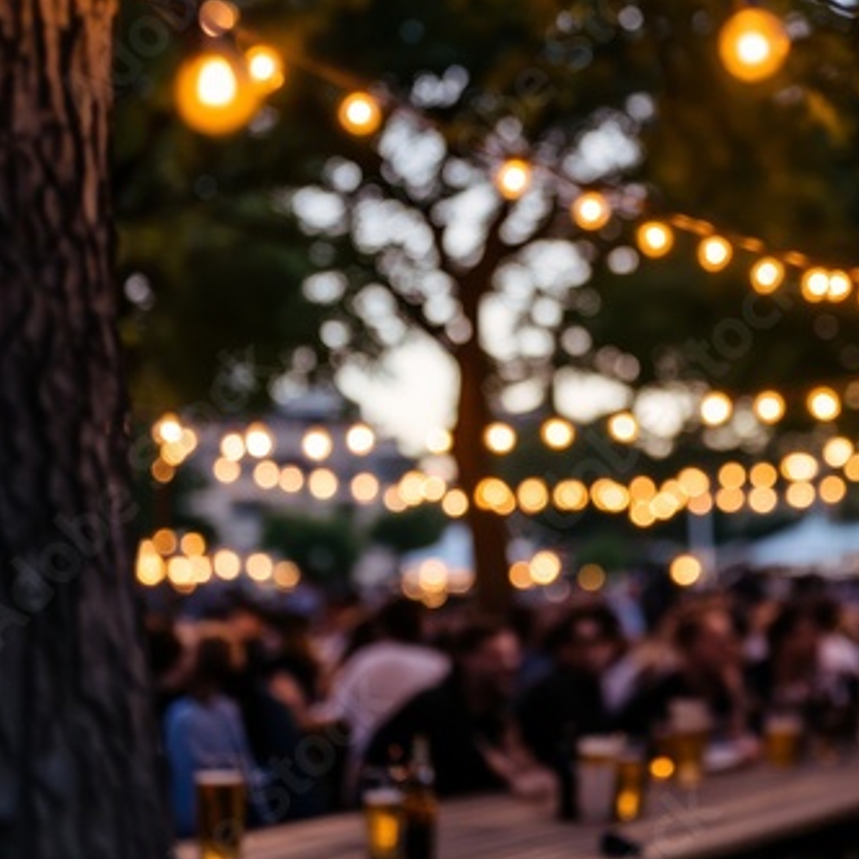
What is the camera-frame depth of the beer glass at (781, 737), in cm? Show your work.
Opposite edges: (783, 714), (783, 767)
True span across the line of sight ≈ 24.2 cm
Span in pixels = 767 − 714 = 53 px
Focal length ≈ 1760 px
Depth = focal length × true span / span in pixels = 1760 × 24.2 / 53 = 803.6 cm
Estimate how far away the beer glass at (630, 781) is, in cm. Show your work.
Opposite edges: (635, 749), (626, 823)
True span across the line of sight ≈ 25.6 cm
Span in pixels = √((635 − 626)² + (823 − 749)²) = 75 px
Depth = focal length × true span / span in pixels = 1760 × 25.6 / 75 = 600.7 cm
